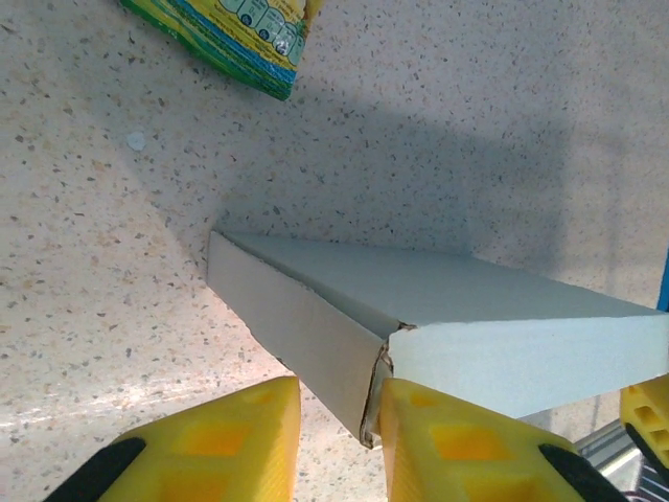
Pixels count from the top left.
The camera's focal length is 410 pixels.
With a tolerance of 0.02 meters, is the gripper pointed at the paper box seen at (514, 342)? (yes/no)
no
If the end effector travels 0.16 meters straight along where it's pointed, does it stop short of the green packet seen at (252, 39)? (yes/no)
no
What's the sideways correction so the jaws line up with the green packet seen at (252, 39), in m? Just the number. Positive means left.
+0.037
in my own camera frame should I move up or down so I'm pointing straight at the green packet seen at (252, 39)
up
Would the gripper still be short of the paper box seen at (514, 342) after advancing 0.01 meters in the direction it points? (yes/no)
yes
